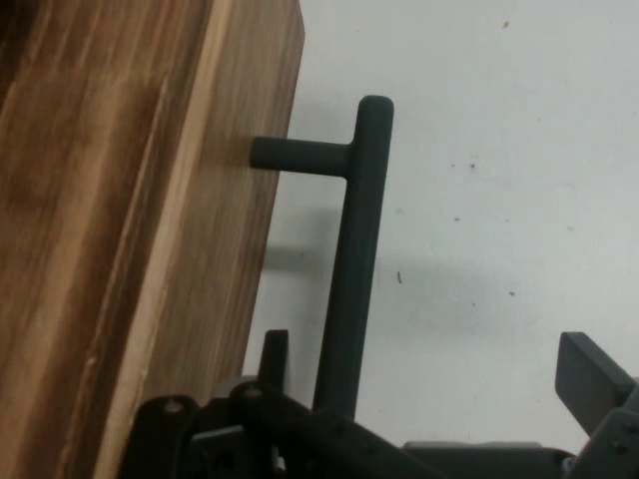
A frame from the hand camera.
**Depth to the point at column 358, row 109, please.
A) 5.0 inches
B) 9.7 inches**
B

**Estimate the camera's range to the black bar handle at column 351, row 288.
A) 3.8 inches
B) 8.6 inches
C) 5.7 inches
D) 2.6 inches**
B

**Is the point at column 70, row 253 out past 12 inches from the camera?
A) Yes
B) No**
B

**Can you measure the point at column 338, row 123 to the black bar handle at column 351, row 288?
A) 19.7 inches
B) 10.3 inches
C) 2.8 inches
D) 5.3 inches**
D

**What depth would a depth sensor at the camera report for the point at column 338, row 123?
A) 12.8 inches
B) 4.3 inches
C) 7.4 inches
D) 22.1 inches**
A

